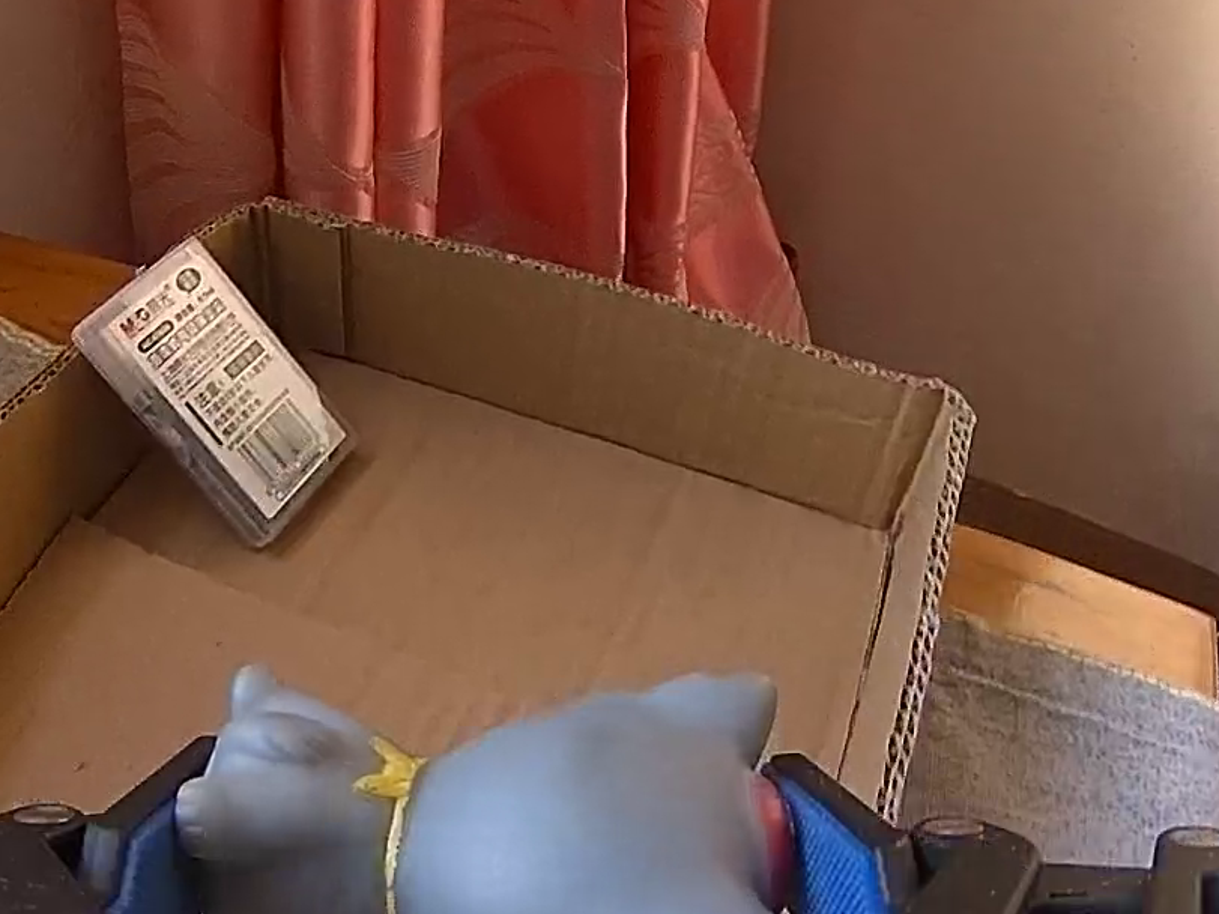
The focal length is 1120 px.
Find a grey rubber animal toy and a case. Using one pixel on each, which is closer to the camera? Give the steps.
Grey rubber animal toy: pixel (588, 890), depth: about 10.4 cm
Case: pixel (227, 409), depth: about 33.6 cm
Compare the depths: 10.4 < 33.6
Answer: grey rubber animal toy
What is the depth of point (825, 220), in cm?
101.1
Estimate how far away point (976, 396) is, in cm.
107.1
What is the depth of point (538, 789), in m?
0.110
